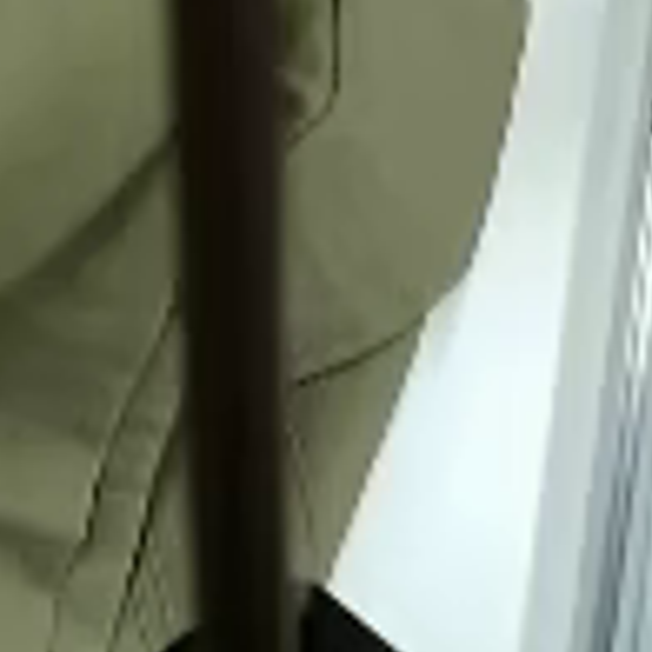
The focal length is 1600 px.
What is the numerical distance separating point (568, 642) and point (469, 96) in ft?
0.35

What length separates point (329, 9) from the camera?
0.23m

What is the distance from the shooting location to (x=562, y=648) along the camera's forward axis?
30.4cm

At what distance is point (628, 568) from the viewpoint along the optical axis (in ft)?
1.01

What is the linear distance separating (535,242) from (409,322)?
1.89 inches

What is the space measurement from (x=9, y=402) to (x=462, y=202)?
80mm

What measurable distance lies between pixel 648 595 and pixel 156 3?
0.555 ft

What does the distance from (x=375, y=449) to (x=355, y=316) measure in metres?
0.03

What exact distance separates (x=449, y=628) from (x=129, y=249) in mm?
110

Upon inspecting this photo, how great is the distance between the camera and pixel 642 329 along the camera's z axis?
0.31 metres

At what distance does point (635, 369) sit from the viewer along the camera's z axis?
30.9 centimetres

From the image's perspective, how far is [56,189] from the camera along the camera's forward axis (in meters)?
0.19

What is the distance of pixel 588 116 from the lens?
307 mm

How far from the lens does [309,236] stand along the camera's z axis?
24.0 cm

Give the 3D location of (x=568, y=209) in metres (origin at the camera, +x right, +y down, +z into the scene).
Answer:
(0.046, -0.022, 0.305)

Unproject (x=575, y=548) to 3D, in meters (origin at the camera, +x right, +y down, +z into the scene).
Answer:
(0.047, 0.043, 0.306)

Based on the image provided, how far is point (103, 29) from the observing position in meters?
0.19

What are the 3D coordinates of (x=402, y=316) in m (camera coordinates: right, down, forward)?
(0.012, -0.002, 0.263)
